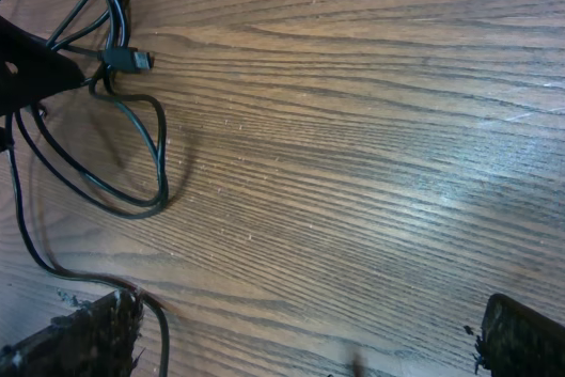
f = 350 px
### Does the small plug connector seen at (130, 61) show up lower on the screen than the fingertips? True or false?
false

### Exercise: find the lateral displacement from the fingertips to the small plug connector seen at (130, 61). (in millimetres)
145 mm left

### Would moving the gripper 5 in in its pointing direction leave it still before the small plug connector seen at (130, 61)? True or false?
true

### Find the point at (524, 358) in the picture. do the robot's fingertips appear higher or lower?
higher

